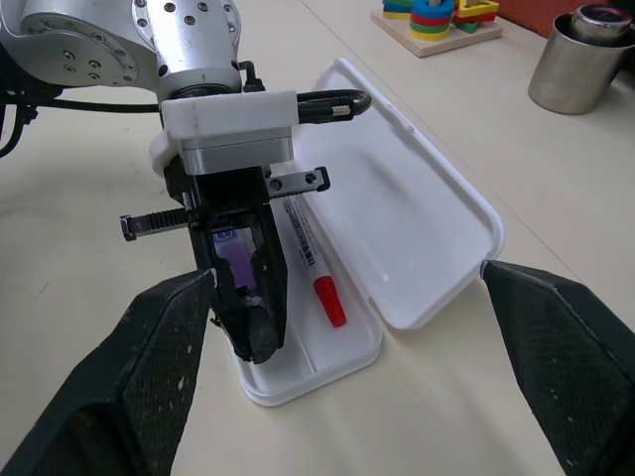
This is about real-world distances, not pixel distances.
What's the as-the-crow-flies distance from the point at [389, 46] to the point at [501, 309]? 475 mm.
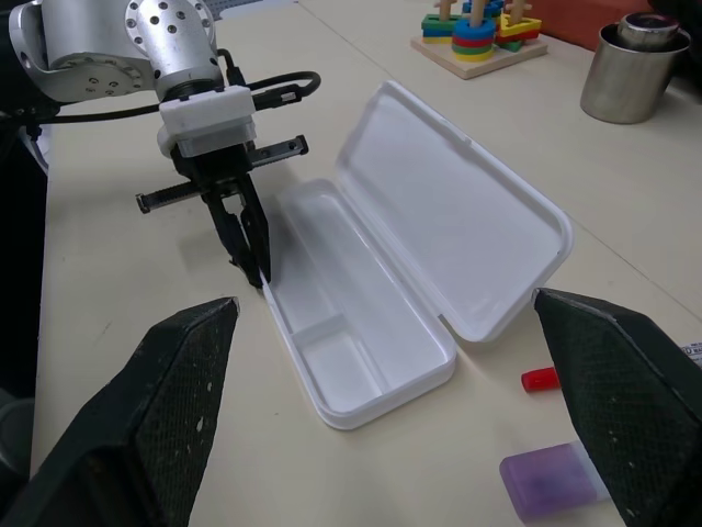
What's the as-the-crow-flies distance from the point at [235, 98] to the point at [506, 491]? 250 mm.
